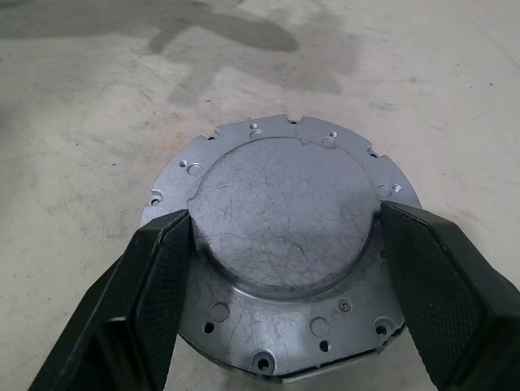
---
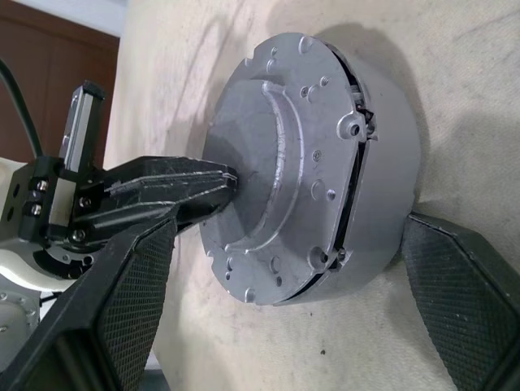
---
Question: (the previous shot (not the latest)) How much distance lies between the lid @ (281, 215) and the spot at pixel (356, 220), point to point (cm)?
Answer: 2.3 centimeters

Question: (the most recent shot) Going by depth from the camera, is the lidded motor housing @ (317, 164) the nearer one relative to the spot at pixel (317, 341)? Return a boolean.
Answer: true

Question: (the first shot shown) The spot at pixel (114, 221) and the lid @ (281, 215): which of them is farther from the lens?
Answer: the spot at pixel (114, 221)

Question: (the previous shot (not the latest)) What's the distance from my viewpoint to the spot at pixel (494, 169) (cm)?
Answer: 16.3 centimeters

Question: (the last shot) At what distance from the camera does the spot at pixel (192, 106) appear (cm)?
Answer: 25.4 centimeters

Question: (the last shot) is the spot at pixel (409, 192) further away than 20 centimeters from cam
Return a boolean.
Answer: false

